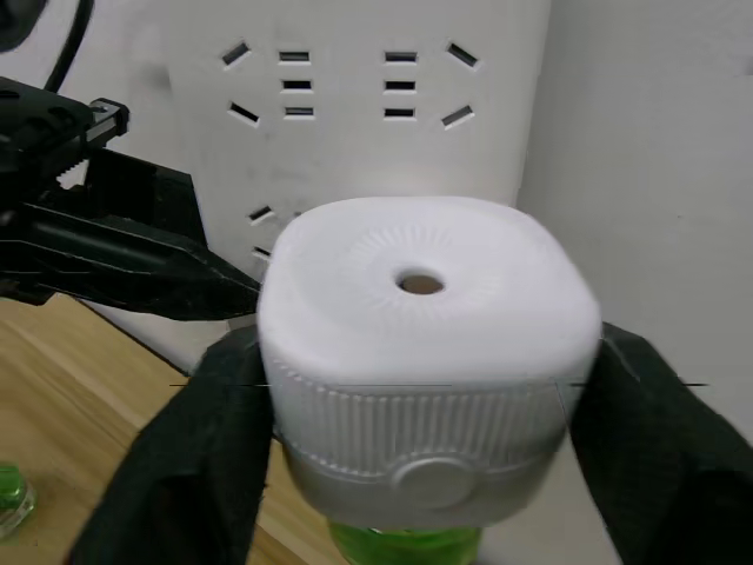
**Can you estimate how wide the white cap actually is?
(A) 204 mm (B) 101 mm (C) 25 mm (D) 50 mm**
(D)

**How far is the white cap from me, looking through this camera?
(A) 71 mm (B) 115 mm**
(A)

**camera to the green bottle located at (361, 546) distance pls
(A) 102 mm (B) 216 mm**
(A)

